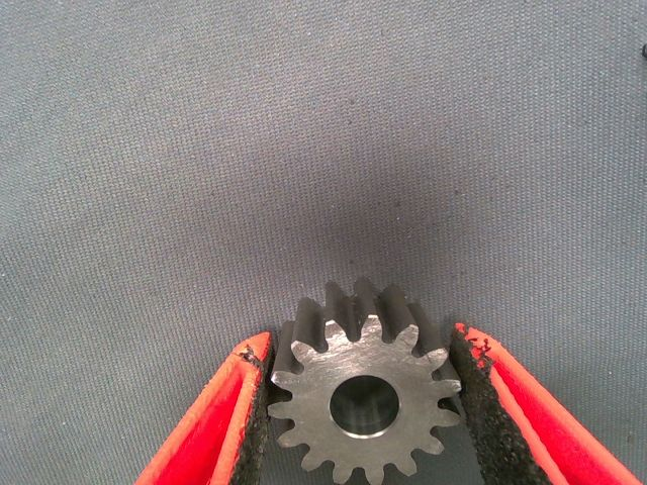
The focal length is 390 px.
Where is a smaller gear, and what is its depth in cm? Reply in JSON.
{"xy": [363, 399], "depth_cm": 8.8}
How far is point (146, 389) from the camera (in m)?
0.111
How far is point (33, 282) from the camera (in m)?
0.103
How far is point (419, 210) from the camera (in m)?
0.102
